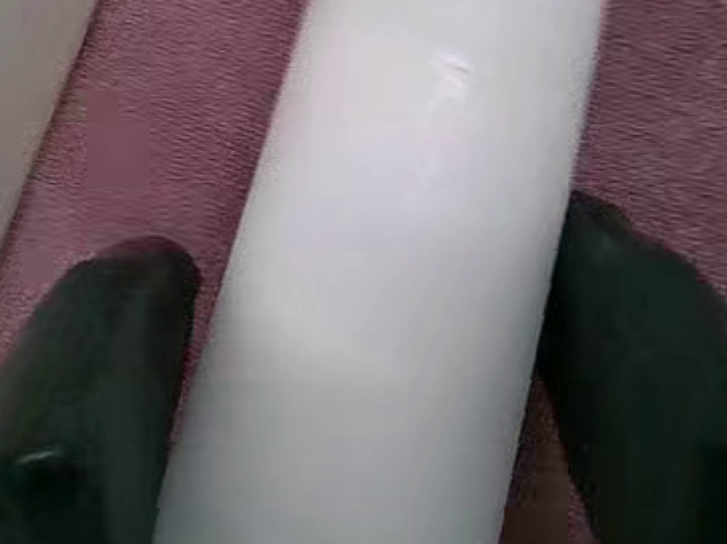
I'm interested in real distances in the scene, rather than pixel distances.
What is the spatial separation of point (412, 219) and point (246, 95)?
0.146ft

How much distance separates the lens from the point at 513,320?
0.269ft

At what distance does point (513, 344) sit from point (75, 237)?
6.6 cm

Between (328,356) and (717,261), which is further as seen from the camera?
(717,261)

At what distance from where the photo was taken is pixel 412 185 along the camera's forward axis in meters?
0.080

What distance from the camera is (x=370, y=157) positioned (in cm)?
8.2

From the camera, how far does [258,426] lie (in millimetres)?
83

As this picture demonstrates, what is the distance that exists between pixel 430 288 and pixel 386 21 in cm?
3.1

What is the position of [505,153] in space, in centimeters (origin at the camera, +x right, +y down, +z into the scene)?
(1.4, -1.2, 8.4)

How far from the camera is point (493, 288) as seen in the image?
81 millimetres

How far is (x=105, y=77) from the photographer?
11.4cm

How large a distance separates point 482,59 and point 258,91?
0.040m

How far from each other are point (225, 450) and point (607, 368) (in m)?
0.039

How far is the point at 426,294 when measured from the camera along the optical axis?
0.259ft

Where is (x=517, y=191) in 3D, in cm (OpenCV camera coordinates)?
(1.6, -0.8, 8.5)

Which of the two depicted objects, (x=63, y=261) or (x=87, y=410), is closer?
(x=87, y=410)

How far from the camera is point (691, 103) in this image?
0.112 m

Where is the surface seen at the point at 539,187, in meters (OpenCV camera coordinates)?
(0.019, -0.009, 0.089)

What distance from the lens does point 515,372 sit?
0.268 ft

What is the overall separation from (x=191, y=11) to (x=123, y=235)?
0.113ft
